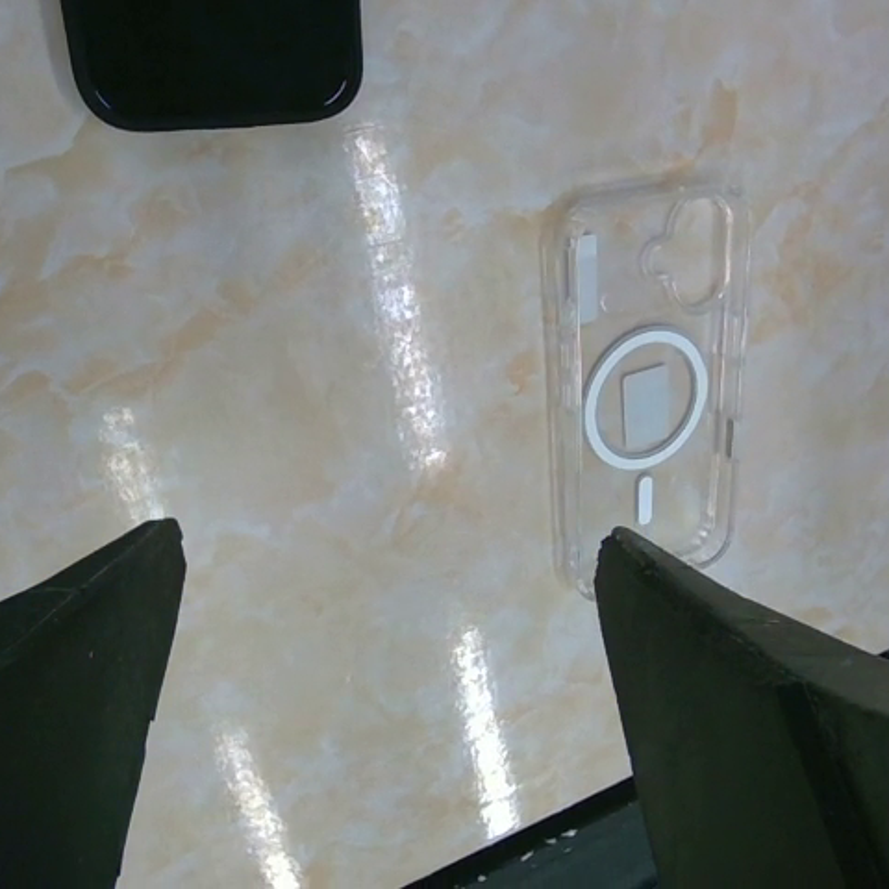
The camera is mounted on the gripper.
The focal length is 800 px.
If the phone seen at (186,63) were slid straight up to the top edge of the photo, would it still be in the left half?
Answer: yes
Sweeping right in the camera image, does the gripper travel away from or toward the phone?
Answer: away from
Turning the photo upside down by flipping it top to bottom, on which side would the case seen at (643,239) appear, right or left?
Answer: right
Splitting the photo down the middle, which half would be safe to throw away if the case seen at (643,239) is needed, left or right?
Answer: left
